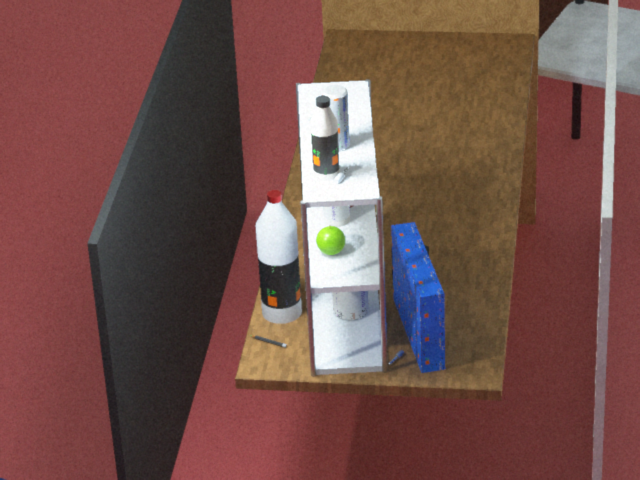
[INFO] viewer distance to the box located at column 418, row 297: 14.3 ft.
